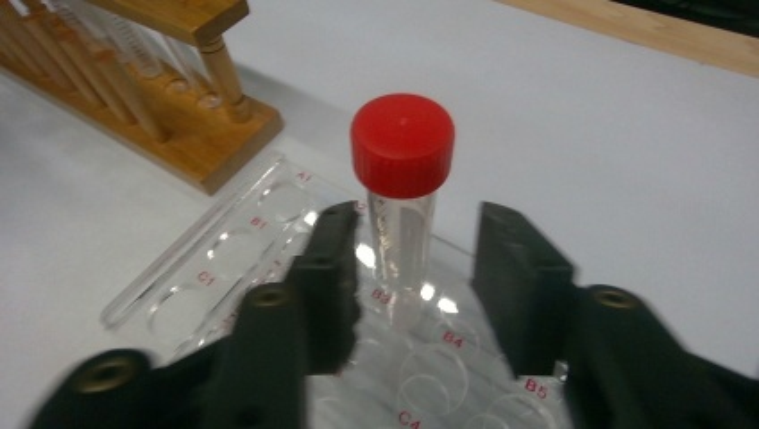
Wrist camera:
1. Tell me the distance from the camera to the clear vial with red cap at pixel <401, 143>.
7.3 cm
